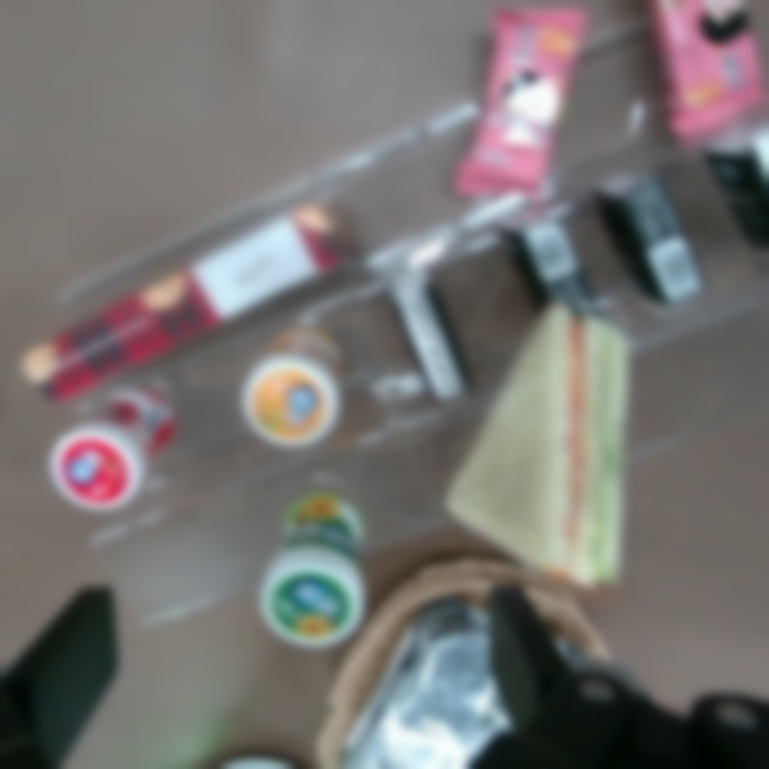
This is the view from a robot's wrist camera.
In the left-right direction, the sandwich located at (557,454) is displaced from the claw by 11.5 centimetres right.
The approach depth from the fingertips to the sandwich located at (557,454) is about 16.9 centimetres.
